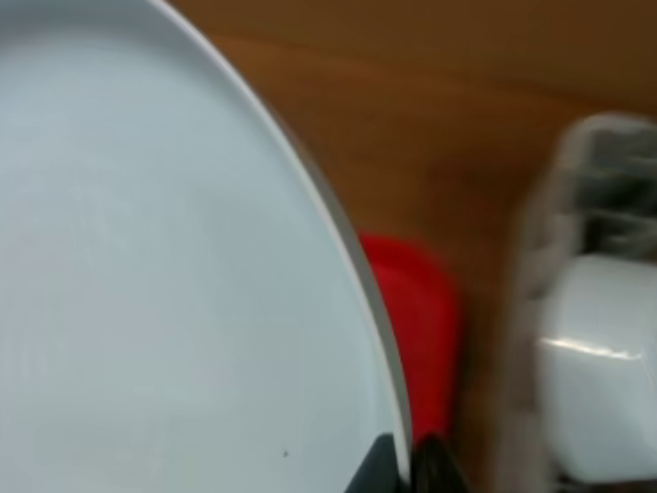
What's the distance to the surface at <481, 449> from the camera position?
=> 0.346 metres
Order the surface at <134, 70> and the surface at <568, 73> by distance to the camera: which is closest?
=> The surface at <134, 70>
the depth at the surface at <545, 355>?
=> 0.251 metres
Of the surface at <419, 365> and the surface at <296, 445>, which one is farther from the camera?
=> The surface at <419, 365>
